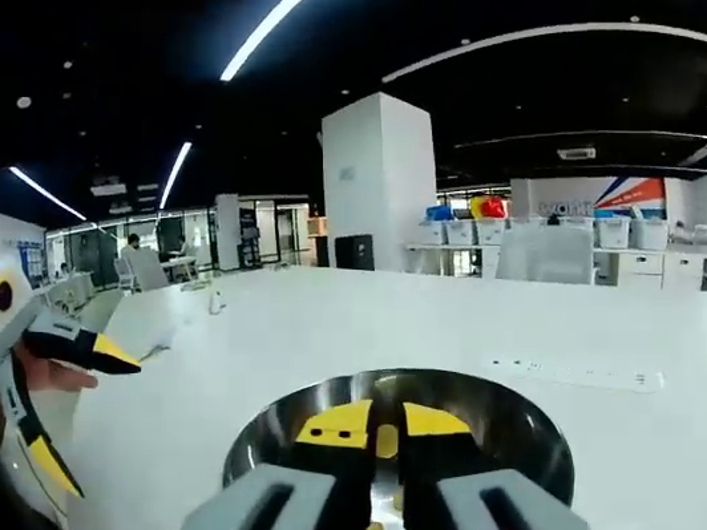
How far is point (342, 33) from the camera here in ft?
6.083

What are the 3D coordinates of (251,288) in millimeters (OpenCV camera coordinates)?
(-437, 100, 1144)

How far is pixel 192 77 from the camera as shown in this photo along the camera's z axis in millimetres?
2080

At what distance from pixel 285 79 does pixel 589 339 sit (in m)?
3.272

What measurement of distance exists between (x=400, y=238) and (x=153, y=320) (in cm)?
247.0

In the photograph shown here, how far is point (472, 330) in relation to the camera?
512 millimetres

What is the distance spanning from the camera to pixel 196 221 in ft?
21.360

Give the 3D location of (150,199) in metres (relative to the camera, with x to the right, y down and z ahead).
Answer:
(-5.177, -1.618, 5.584)

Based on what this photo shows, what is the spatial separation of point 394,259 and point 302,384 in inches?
97.52

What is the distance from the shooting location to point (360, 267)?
2795mm

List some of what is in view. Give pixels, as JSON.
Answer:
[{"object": "yellow QQ candy", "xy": [386, 442]}]

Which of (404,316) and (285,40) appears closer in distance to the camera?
(404,316)

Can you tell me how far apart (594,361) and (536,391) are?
0.137m

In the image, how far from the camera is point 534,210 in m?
6.705

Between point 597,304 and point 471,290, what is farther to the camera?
point 471,290

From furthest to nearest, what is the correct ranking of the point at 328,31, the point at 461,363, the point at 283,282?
1. the point at 328,31
2. the point at 283,282
3. the point at 461,363

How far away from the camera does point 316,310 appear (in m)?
0.763

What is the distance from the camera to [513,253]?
3.600ft
